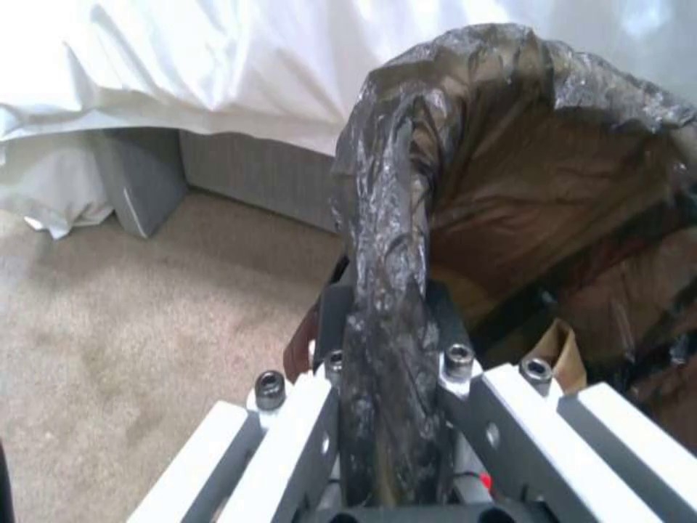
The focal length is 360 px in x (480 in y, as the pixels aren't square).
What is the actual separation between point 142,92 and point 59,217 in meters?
0.348

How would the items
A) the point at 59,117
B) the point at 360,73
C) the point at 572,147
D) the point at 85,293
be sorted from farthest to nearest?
the point at 85,293 → the point at 59,117 → the point at 360,73 → the point at 572,147

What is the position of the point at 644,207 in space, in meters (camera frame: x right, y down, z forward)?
(0.137, -0.020, 0.162)

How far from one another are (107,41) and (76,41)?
4.1 cm

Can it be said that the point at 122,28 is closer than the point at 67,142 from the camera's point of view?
Yes

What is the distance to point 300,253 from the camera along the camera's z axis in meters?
0.683

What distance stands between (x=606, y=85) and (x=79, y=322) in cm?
72.5

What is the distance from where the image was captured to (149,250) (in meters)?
0.684

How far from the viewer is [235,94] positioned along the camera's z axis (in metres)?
0.400

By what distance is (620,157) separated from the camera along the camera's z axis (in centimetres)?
15.3

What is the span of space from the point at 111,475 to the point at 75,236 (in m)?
0.408

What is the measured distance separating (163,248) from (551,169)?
0.695m

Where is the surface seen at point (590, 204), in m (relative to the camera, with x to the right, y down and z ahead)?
(0.117, -0.022, 0.169)

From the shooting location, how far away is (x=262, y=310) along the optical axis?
0.607 metres

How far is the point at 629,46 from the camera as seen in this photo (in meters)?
0.272

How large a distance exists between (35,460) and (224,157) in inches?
17.01

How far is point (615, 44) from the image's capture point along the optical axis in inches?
10.79

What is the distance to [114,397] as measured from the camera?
1.690 feet

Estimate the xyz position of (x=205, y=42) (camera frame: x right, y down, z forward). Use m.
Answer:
(-0.152, -0.177, 0.375)

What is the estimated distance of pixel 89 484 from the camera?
0.451 metres

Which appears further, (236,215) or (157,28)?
(236,215)

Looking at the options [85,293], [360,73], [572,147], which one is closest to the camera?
[572,147]

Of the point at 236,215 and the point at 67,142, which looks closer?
the point at 67,142
